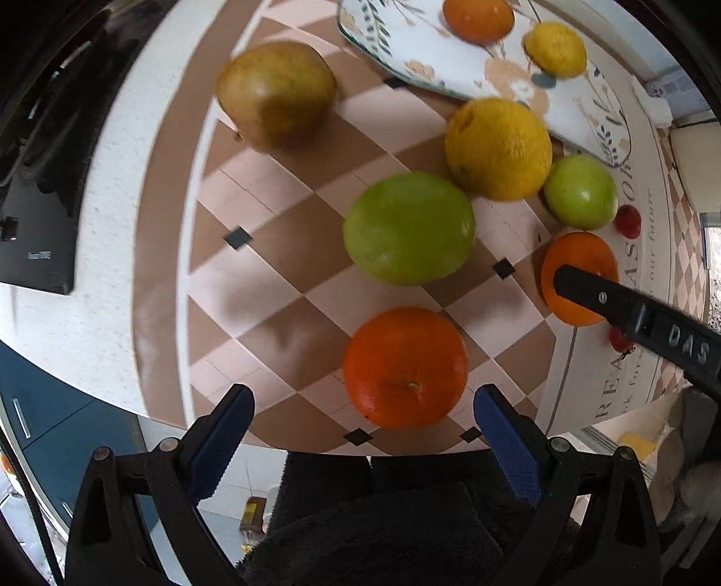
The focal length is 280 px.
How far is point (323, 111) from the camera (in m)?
0.110
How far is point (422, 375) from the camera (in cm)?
11.7
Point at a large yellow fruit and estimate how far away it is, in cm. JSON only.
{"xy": [499, 155], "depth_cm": 10.1}
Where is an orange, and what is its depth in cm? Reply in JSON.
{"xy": [406, 361], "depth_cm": 11.7}
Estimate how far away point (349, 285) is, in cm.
15.7
